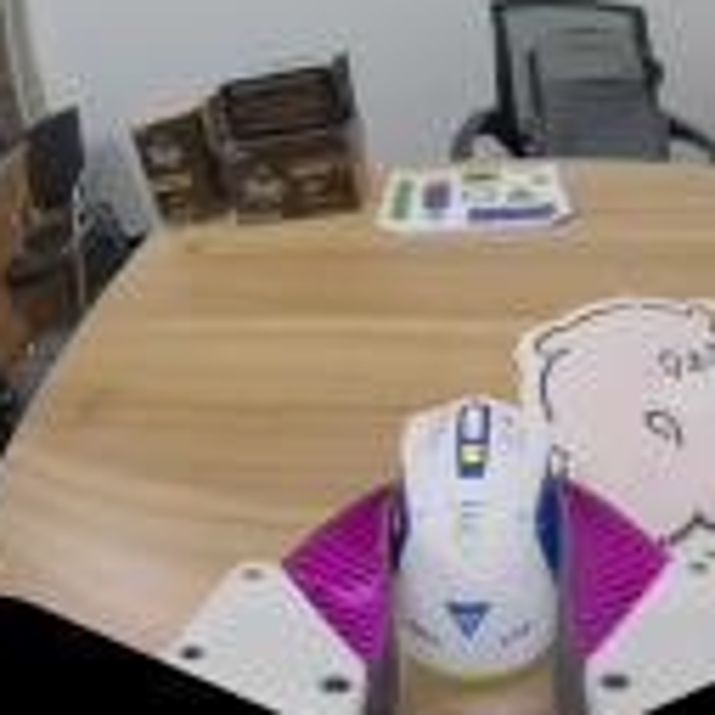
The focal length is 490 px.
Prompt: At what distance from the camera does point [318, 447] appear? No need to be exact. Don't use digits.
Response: Thirty-two centimetres.

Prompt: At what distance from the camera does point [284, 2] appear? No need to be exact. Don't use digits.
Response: One hundred thirty-six centimetres.

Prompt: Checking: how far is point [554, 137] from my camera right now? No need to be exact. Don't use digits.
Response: Ninety-five centimetres.

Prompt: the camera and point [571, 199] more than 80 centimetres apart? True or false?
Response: False.

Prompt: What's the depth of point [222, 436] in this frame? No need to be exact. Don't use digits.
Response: Thirty-five centimetres.

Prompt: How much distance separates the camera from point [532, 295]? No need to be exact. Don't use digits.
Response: Thirty-eight centimetres.

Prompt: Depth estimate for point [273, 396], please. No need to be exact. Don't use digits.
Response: Thirty-six centimetres.

